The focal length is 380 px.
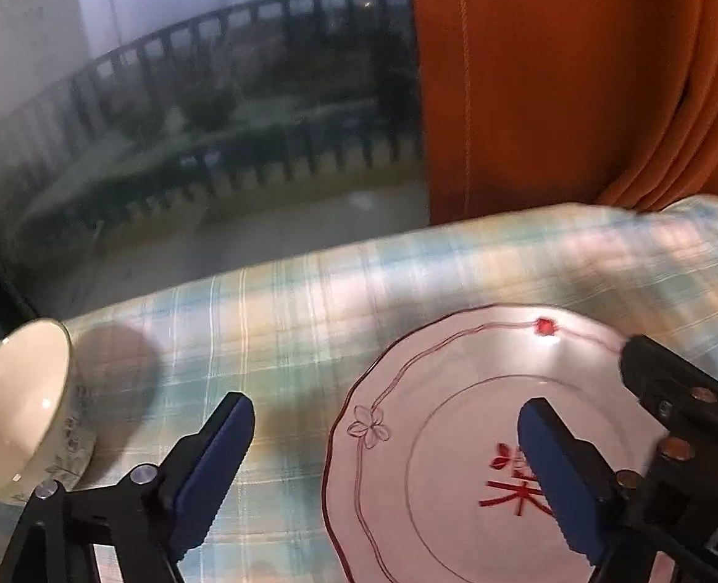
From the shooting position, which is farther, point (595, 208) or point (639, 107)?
point (595, 208)

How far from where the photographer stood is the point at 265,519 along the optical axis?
0.527ft

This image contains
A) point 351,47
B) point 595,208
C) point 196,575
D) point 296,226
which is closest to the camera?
point 196,575

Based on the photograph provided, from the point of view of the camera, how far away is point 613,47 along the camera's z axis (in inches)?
7.08

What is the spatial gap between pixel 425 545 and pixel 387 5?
1.472 ft

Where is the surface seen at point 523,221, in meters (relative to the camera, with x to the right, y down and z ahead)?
(0.127, -0.055, 0.273)

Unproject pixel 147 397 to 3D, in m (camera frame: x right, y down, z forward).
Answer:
(-0.143, 0.071, 0.221)

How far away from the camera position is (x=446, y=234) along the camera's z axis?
273 millimetres

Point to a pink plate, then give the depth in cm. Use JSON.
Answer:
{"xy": [441, 511], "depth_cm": 14.9}

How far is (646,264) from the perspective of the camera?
240 millimetres

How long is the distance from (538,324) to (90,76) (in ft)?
1.649

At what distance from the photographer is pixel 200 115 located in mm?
371

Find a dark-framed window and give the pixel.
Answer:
(163, 79)

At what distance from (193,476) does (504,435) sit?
14.9cm

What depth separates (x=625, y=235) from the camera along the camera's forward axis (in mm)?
257

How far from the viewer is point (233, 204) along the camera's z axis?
45.6 cm

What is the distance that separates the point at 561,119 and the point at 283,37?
0.286 meters

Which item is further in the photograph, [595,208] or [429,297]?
[595,208]

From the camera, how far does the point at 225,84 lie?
35.4 cm
